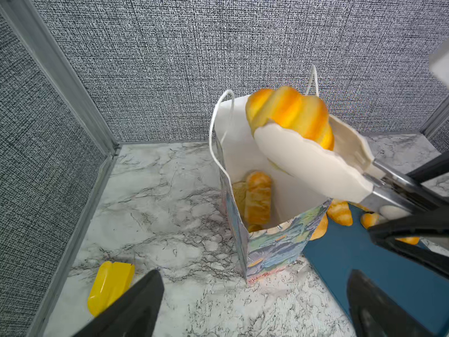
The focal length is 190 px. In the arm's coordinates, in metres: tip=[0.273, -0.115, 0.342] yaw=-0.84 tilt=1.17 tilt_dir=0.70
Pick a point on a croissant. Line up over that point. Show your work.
Croissant: pixel (290, 114)
Going straight down, the gripper lands at: (238, 326)
Offset right in the image ≈ 0.029 m
Offset up in the image ≈ 0.106 m
Image right, in the arm's axes = (cos(yaw), sin(yaw)) = (cos(-0.84), sin(-0.84)) = (0.667, -0.745)
Image up, in the arm's axes = (-sin(yaw), cos(yaw)) = (0.745, 0.667)
Move = offset right · image right + offset up · image up = 0.029 · (0.667, -0.745) + 0.106 · (0.745, 0.667) = (0.098, 0.049) m
Target = tip + move = (0.273, -0.115) + (0.098, 0.049) = (0.371, -0.066) m
Distance to move = √(0.098² + 0.049²) = 0.110 m
Lined up to begin with (within 0.02 m)? 0.110 ≥ 0.02, so no
